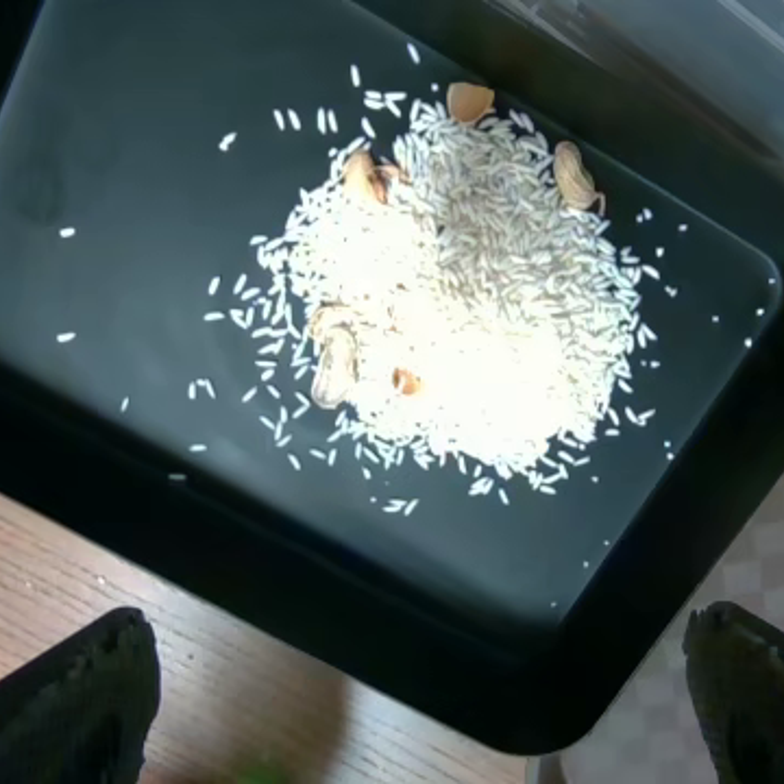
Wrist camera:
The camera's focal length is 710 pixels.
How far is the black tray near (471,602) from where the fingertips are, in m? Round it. 0.17 meters from the fingertips.
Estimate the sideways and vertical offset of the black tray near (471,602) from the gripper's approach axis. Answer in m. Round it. Move 0.02 meters right and 0.11 meters down.
